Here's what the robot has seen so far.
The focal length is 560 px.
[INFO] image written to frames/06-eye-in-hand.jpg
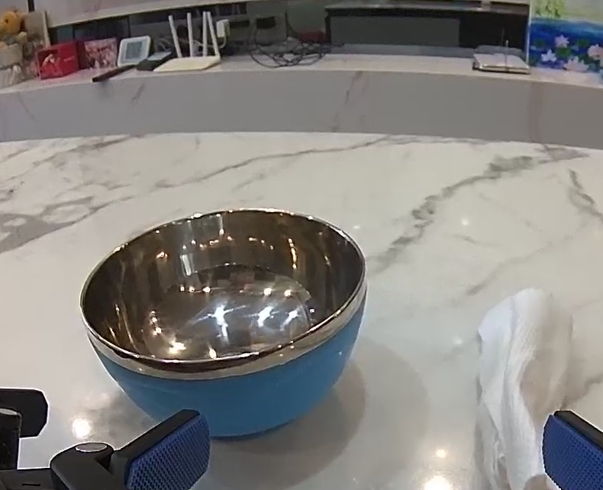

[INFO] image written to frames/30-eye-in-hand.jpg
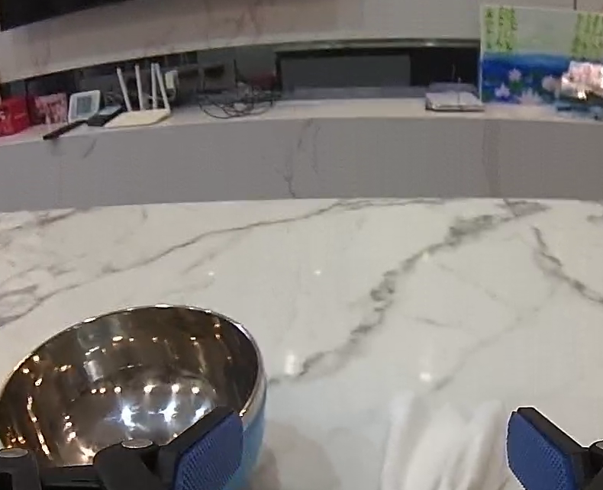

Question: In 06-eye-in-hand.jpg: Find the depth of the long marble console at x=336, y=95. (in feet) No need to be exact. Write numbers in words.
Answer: Five feet

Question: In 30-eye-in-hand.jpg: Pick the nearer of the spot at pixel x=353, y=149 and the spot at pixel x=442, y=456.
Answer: The spot at pixel x=442, y=456

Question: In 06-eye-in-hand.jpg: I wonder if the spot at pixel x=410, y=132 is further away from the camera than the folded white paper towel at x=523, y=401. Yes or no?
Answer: Yes

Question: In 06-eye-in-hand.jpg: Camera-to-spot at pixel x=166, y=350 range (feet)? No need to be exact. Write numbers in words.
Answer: One foot

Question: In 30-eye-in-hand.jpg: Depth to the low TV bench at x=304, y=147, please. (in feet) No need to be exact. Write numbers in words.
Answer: Five feet

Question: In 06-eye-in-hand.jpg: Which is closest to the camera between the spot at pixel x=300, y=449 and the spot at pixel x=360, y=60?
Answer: The spot at pixel x=300, y=449

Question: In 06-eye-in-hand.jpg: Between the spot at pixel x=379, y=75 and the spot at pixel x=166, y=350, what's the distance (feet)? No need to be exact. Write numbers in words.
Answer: Four feet

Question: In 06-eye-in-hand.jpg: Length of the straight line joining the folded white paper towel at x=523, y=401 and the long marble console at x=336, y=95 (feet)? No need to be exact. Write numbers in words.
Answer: Five feet

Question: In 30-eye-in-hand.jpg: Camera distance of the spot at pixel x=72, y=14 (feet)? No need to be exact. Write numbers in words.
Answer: Six feet

